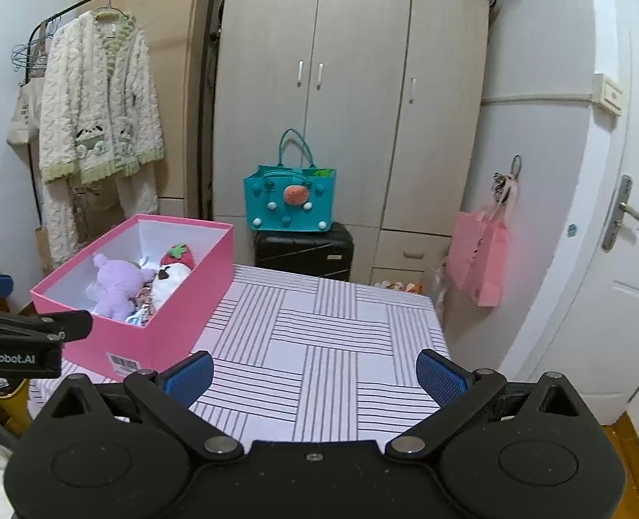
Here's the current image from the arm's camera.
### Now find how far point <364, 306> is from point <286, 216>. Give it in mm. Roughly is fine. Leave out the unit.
597

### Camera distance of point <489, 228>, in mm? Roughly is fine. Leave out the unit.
909

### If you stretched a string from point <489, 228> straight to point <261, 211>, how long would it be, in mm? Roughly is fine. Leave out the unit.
749

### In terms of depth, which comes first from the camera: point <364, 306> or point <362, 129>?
point <364, 306>

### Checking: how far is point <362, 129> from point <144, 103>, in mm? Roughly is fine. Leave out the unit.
835

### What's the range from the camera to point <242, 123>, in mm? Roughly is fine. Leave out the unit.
1070

